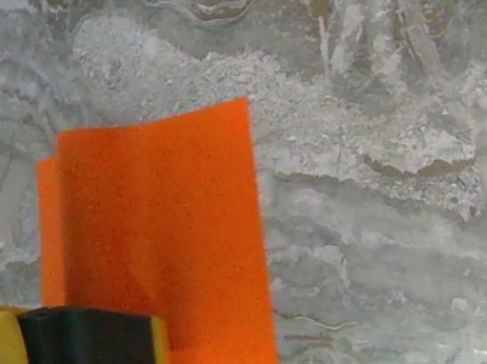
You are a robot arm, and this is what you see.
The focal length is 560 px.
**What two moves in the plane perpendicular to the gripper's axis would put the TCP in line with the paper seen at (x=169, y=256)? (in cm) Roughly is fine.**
6 left, 9 down

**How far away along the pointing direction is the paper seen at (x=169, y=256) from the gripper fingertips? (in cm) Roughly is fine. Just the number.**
14

